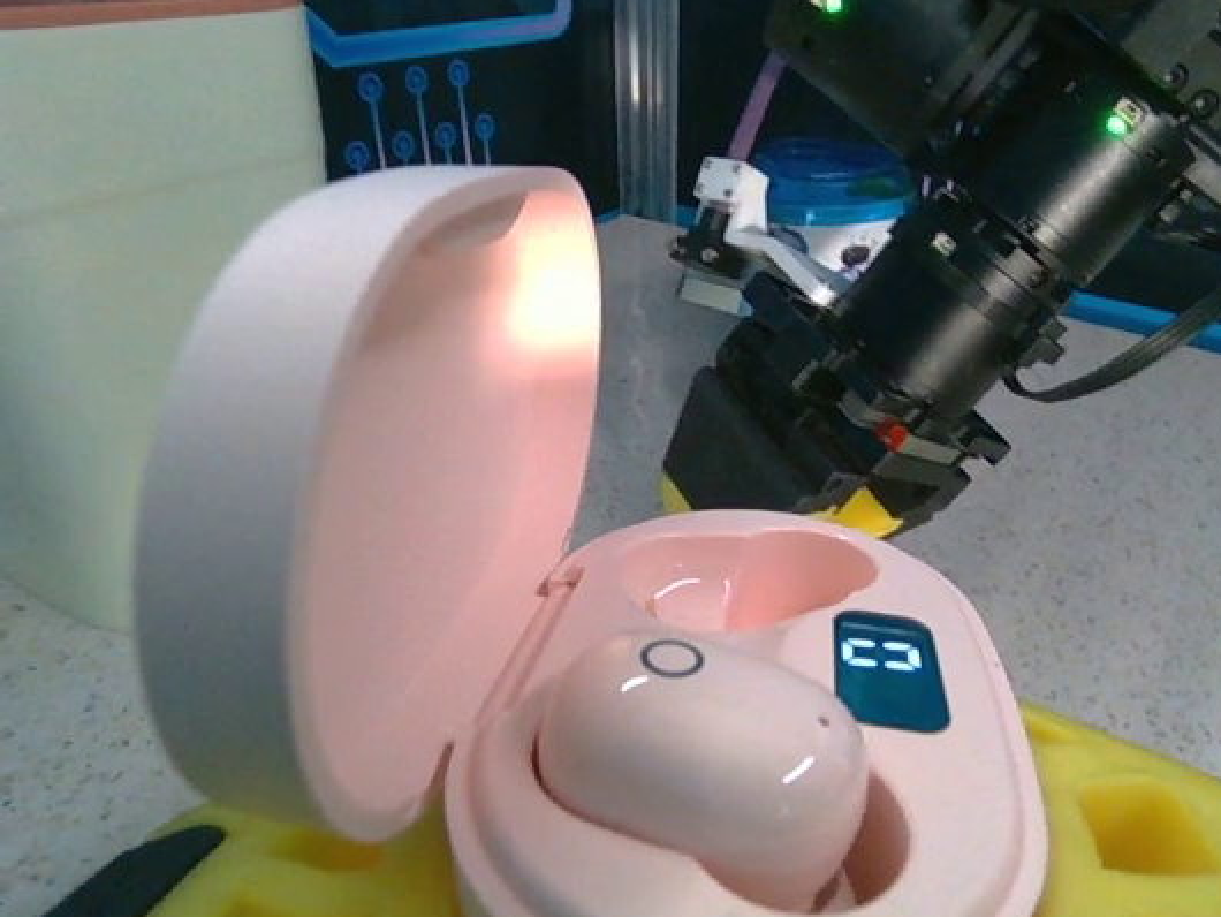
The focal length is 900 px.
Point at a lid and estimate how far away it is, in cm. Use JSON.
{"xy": [365, 475], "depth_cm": 6.3}
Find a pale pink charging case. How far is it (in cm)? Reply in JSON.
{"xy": [365, 607], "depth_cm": 6.2}
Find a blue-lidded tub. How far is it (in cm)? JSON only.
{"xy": [837, 192], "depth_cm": 46.5}
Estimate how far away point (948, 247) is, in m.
0.262
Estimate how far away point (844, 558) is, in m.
0.089
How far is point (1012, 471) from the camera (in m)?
0.430
